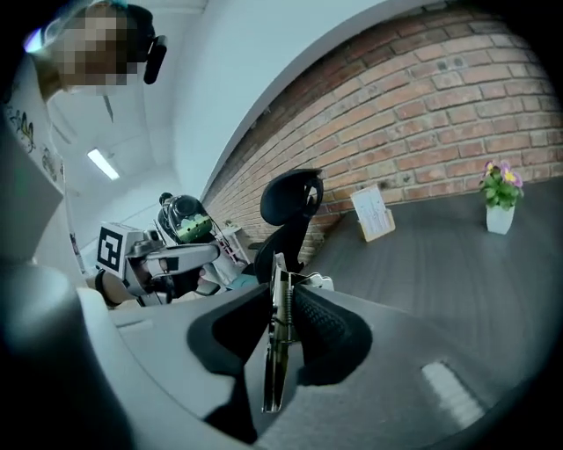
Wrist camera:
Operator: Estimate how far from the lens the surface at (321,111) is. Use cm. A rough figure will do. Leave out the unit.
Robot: 46
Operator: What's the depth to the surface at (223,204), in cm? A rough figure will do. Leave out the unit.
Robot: 173
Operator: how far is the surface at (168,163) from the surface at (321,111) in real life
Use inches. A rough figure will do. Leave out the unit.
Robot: 143
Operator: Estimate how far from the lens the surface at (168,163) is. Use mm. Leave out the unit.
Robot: 2474
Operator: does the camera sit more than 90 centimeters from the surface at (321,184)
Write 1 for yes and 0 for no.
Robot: 0
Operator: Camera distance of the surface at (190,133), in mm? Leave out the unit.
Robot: 1124
